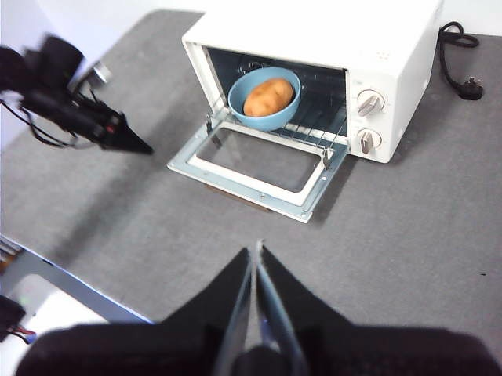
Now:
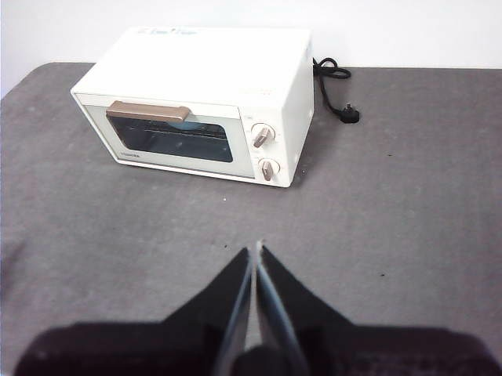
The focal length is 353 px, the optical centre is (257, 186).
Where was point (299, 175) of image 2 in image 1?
[400, 152]
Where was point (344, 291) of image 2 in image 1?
[434, 283]
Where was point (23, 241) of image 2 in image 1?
[126, 179]
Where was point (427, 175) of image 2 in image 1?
out of view
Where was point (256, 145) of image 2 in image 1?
[360, 113]
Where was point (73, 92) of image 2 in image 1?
[184, 40]
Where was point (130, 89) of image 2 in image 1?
[239, 43]
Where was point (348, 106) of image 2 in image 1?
[471, 80]
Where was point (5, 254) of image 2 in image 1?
[110, 188]
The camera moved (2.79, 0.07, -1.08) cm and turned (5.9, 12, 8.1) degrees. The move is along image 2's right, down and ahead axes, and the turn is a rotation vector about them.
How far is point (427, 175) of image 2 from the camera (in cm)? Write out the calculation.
Same point in image 1: out of view, so can't triangulate
Depth by eye ≈ 62.3 cm
